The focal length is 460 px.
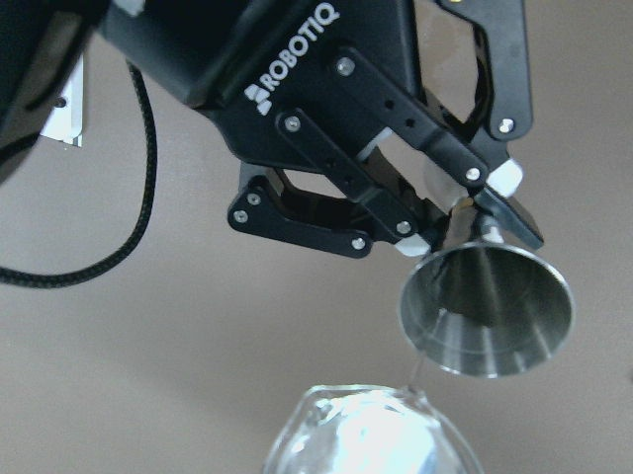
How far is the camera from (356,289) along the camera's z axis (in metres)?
0.419

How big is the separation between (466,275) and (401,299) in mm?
42

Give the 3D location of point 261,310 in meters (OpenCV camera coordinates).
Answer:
(-0.056, 0.076, 0.462)

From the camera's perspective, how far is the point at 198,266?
1.554 ft

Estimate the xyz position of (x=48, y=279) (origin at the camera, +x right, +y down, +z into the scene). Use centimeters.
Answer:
(-9.9, 1.6, 16.8)

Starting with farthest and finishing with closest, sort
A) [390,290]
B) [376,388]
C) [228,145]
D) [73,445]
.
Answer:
[73,445]
[376,388]
[390,290]
[228,145]

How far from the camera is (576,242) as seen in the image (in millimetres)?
344

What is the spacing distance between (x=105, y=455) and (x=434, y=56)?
2.066 feet

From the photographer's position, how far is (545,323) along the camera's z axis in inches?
5.28

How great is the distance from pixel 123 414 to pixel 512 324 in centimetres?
56.6

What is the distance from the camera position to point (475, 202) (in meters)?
0.169

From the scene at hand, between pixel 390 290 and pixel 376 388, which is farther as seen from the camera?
pixel 376 388

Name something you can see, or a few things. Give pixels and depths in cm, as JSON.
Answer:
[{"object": "grey stainless-steel hourglass-shaped jigger", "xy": [485, 311], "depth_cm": 15.4}]

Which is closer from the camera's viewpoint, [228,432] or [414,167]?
[414,167]

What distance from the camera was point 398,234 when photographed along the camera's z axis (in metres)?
0.173

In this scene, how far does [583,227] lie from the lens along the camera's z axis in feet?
1.116

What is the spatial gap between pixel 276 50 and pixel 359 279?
0.295 m

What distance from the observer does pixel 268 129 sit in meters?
0.158
